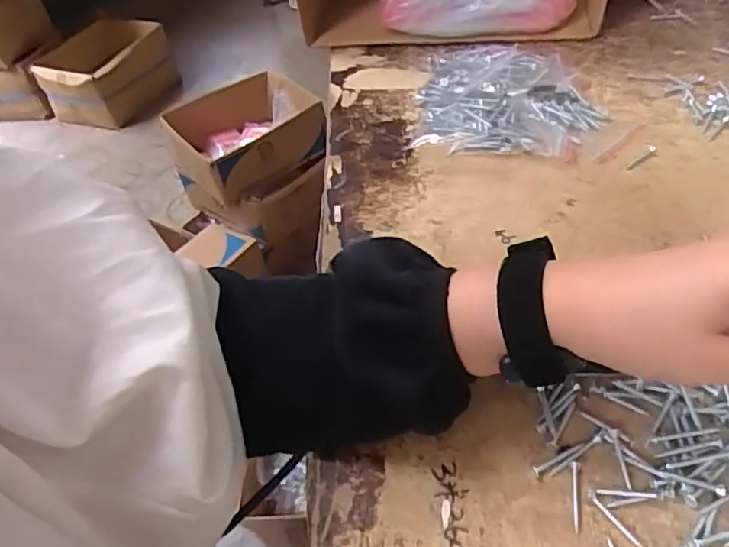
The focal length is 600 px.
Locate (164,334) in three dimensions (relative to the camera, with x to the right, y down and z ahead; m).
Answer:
(-0.089, 0.028, 0.276)

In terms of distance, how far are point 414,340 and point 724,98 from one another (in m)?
0.414

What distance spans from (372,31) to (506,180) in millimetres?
278

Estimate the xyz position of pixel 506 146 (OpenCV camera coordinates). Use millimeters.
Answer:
(120, -107, 497)

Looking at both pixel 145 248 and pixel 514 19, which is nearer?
pixel 145 248

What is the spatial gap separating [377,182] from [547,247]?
231 mm

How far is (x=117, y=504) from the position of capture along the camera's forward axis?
28.0cm

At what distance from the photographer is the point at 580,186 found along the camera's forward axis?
45.8 cm

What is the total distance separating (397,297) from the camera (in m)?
0.280

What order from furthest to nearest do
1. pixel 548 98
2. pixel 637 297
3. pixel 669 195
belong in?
pixel 548 98
pixel 669 195
pixel 637 297

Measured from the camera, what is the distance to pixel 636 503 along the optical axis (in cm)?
28.5

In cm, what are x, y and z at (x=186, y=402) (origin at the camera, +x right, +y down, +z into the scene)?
(-7.9, 5.7, 27.3)

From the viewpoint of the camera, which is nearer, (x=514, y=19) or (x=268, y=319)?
(x=268, y=319)

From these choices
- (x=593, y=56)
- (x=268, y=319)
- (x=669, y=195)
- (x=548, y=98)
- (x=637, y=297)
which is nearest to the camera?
(x=637, y=297)

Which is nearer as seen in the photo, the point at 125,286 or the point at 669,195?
the point at 125,286

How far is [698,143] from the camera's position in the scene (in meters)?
0.483

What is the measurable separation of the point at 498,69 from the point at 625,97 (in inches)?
4.93

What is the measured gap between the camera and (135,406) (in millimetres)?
277

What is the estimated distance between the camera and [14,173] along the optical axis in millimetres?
272

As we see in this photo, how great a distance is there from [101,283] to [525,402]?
22.8cm

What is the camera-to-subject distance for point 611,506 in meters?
0.286

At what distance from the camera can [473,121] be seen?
491 millimetres

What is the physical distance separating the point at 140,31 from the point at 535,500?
7.687ft
